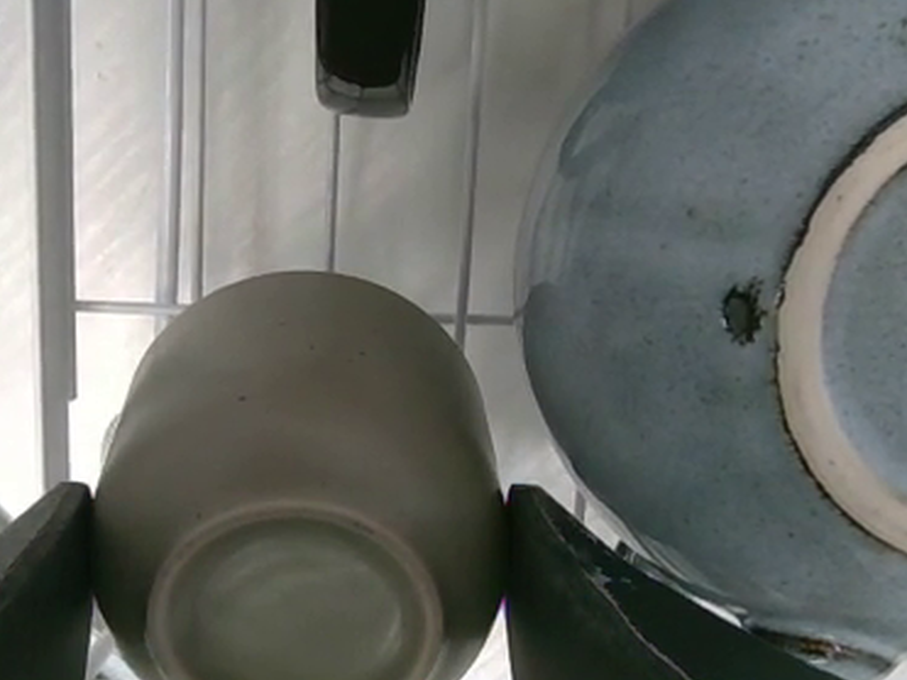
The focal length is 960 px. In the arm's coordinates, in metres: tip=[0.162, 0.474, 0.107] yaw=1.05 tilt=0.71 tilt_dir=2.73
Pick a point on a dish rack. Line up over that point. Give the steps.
Dish rack: pixel (160, 45)
Spot straight below the gripper: (306, 502)
Error right in the image ≈ -0.044 m
Error up in the image ≈ 0.082 m
Image right, in the arm's axes = (cos(yaw), sin(yaw)) = (cos(1.05), sin(1.05)) = (0.498, 0.867)
Image up, in the arm's axes = (-sin(yaw), cos(yaw)) = (-0.867, 0.498)
Move = error right × image right + error up × image up = -0.044 × (0.498, 0.867) + 0.082 × (-0.867, 0.498) = (-0.093, 0.003) m
New position = tip + move = (0.162, 0.474) + (-0.093, 0.003) = (0.069, 0.477) m
Length of the move = √((-0.093)² + 0.003²) = 0.093 m
Lined up already (within 0.02 m)? 0.093 ≥ 0.02, so no
